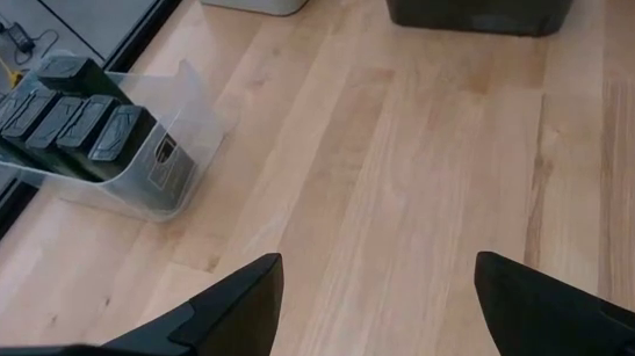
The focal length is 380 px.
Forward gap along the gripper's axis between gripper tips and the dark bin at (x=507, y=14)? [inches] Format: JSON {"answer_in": 11.8}
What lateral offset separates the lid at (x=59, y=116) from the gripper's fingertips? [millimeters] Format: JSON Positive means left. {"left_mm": 251}
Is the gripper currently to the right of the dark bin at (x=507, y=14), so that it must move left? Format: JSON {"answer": false}
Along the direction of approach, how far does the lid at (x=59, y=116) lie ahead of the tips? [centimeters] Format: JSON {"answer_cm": 22.9}
